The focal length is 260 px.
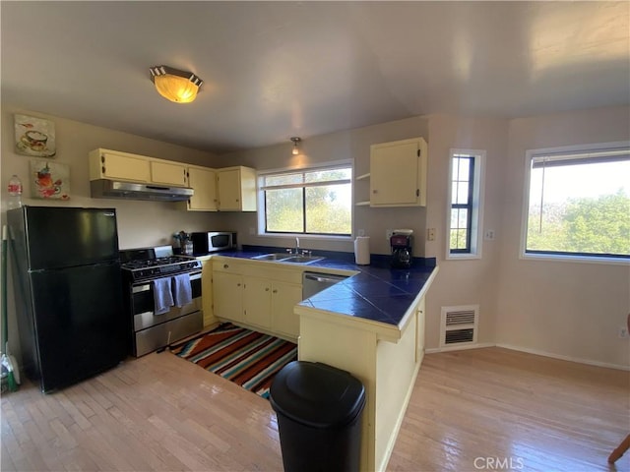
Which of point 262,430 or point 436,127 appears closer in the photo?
point 262,430

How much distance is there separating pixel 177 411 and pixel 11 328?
1.84 metres

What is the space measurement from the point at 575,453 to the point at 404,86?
2644 mm

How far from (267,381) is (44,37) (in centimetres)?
270

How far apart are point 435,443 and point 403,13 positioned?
2.44 m

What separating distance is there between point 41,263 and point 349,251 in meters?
2.78

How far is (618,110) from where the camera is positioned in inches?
88.7

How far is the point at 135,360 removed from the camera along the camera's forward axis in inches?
100.0

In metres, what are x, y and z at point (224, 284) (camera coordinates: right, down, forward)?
(-1.15, 0.62, 3.26)

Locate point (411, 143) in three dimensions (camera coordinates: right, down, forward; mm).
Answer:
(893, -857, 2352)

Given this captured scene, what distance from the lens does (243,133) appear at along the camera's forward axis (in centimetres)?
305

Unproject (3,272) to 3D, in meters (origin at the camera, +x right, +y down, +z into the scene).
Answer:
(-2.68, 0.32, 2.20)

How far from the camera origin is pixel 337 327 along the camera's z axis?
1325mm

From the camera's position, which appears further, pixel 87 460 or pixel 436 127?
pixel 436 127

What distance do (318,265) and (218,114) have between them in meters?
1.79

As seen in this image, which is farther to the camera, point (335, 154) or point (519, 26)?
point (335, 154)

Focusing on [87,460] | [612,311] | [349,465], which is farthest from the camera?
[612,311]

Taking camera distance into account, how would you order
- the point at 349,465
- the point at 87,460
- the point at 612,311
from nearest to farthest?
the point at 349,465 → the point at 87,460 → the point at 612,311

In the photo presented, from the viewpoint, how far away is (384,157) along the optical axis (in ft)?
8.15

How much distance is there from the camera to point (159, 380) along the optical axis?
2227mm

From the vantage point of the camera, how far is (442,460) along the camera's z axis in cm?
150

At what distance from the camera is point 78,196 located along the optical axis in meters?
2.65

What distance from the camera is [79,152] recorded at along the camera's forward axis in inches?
104
